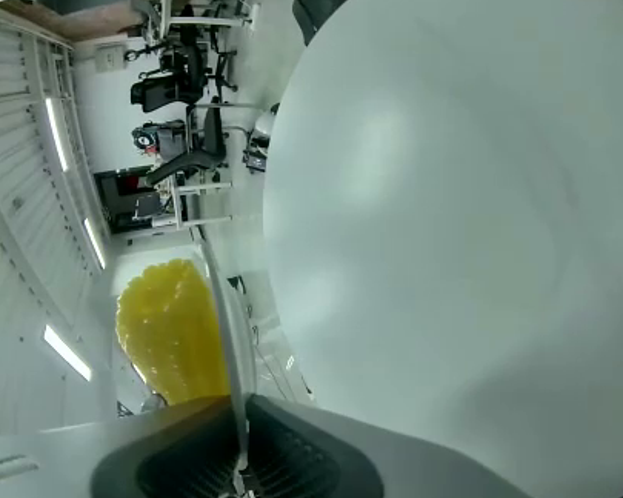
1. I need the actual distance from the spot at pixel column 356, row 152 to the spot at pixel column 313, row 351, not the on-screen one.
about 24.8 cm
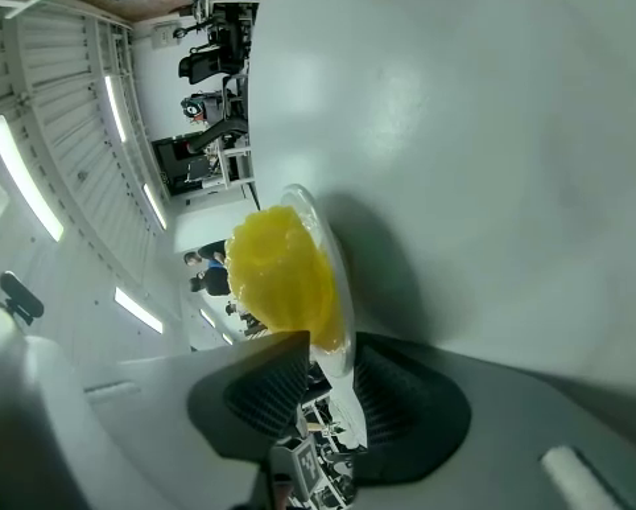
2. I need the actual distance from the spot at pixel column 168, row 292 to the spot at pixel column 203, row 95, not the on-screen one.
about 380.8 cm
